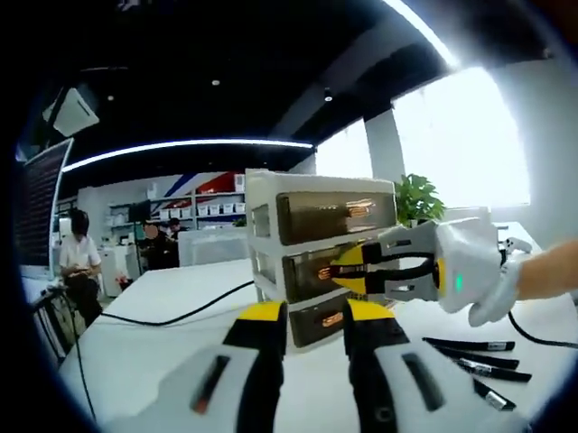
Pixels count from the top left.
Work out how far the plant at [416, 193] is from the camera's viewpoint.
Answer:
around 79 cm
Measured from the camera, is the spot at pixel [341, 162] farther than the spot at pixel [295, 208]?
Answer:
yes
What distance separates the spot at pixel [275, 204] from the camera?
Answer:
around 21 cm
